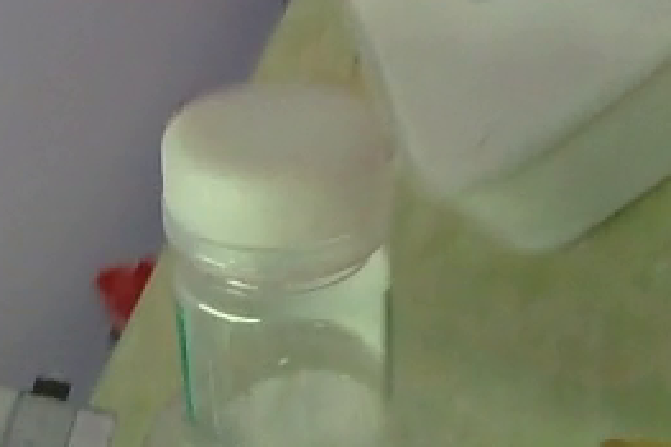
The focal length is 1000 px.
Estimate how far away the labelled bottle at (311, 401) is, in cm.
18.9
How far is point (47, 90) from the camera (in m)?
0.849
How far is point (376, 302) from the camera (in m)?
0.179
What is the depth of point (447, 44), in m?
0.601
